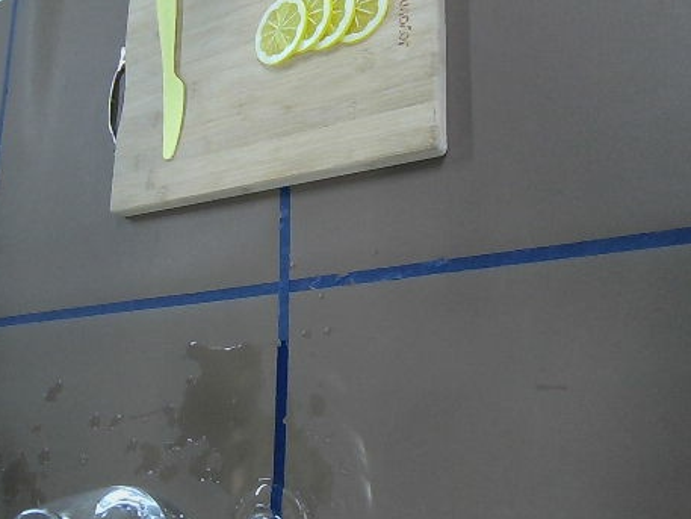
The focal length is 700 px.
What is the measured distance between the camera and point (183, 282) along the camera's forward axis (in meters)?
0.61

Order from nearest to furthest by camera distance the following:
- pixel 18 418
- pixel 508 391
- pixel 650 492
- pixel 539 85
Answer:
pixel 650 492 → pixel 508 391 → pixel 539 85 → pixel 18 418

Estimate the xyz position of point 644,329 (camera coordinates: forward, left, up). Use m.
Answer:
(0.411, -0.177, -0.041)

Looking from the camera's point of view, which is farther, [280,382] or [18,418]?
[18,418]

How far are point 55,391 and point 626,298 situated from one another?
51.5 centimetres

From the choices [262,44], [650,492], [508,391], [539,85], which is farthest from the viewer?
[262,44]

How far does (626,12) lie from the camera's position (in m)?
0.46

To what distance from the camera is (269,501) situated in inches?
20.26

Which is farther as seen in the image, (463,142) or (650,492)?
(463,142)

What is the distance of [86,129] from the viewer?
722 millimetres

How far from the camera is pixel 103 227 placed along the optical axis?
2.216ft

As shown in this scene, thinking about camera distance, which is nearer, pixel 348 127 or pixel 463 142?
pixel 463 142

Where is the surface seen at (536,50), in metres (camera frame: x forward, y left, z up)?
(0.486, -0.132, 0.145)

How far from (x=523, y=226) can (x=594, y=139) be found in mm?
71

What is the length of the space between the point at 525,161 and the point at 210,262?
27.5cm

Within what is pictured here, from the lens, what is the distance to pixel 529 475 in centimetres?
42.5

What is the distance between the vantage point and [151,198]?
0.63 meters

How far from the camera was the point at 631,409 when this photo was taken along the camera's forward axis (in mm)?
405

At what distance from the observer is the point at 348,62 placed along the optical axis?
545mm

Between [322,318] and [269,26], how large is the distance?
0.25m

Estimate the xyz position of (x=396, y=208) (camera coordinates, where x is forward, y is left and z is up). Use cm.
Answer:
(51.5, -3.8, 3.8)

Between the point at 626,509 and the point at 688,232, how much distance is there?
16.5 cm

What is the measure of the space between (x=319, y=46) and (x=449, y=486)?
34.4 centimetres
